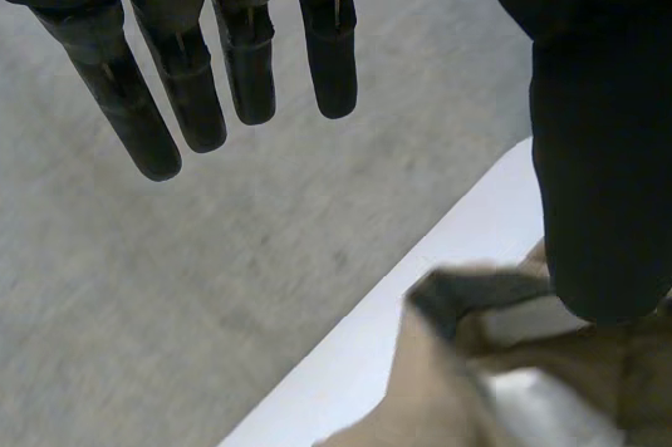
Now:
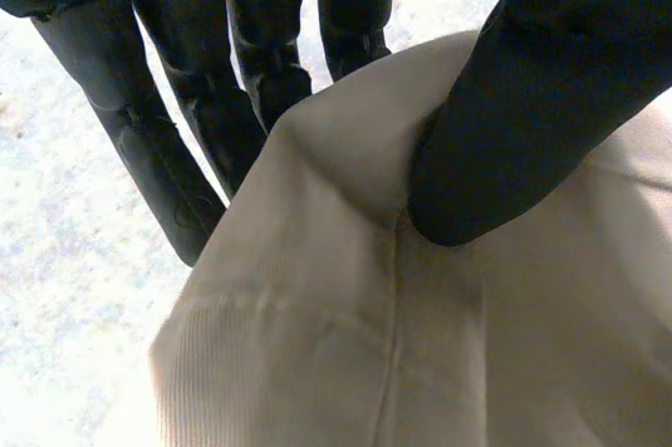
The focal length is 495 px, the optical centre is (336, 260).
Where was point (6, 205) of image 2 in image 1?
out of view
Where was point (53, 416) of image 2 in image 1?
out of view
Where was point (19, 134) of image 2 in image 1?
out of view
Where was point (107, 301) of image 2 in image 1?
out of view
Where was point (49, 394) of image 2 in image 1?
out of view
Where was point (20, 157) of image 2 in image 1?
out of view
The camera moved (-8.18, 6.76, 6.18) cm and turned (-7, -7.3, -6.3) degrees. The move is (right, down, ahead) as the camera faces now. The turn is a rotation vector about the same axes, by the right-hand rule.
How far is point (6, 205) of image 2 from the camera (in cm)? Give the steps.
Same point in image 1: out of view, so can't triangulate
Depth ≈ 51.1 cm
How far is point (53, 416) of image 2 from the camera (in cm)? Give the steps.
Same point in image 1: out of view, so can't triangulate
Depth ≈ 54.1 cm
